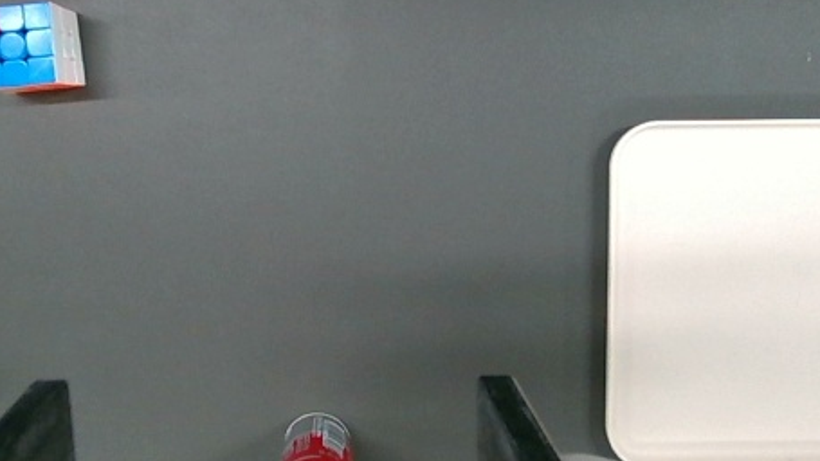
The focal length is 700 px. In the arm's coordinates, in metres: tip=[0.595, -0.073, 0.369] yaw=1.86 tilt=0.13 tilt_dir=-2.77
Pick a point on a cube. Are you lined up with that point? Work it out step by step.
Cube: at (24, 44)
Going straight down, the gripper lands at: (308, 210)
Gap right in the image ≈ -0.186 m
Gap up in the image ≈ 0.120 m
Image right, in the arm's axes = (cos(yaw), sin(yaw)) = (cos(1.86), sin(1.86)) = (-0.285, 0.958)
Image up, in the arm's axes = (-sin(yaw), cos(yaw)) = (-0.958, -0.285)
Move = gap right · image right + gap up · image up = -0.186 · (-0.285, 0.958) + 0.120 · (-0.958, -0.285) = (-0.062, -0.212) m
New position = tip + move = (0.595, -0.073) + (-0.062, -0.212) = (0.533, -0.285) m
Length of the move = √((-0.062)² + (-0.212)²) = 0.221 m
Lined up (within 0.02 m)? 0.221 ≥ 0.02, so no
